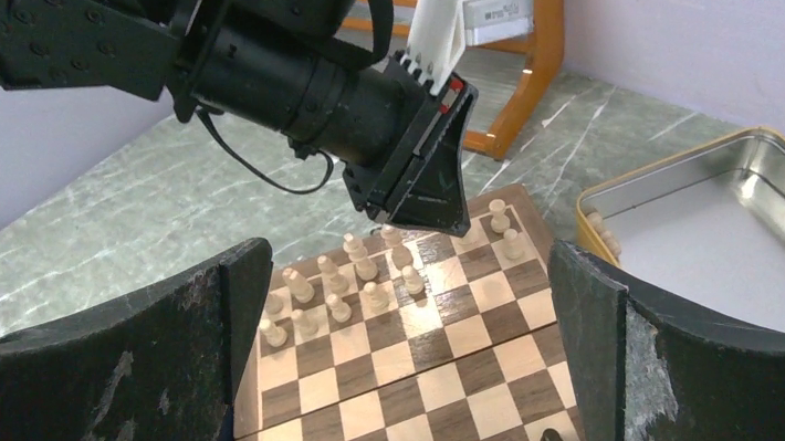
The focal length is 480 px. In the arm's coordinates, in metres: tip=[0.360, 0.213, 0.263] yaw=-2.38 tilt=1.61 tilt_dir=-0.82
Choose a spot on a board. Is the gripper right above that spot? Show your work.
Board: at (433, 378)
Spot straight below the gripper: below the picture
Gap right in the picture ≈ -0.038 m
Gap up in the picture ≈ 0.050 m
Picture right, in the arm's axes = (cos(yaw), sin(yaw)) = (cos(-2.38), sin(-2.38)) = (-0.724, -0.690)
Picture up, in the arm's axes = (-sin(yaw), cos(yaw)) = (0.690, -0.724)
Move = gap right × picture right + gap up × picture up = -0.038 × (-0.724, -0.690) + 0.050 × (0.690, -0.724) = (0.062, -0.010) m
Target = tip + move = (0.360, 0.213) + (0.062, -0.010) = (0.422, 0.203) m
Distance to move = √(0.062² + (-0.010)²) = 0.063 m
Lined up (within 0.02 m)? 0.063 ≥ 0.02, so no
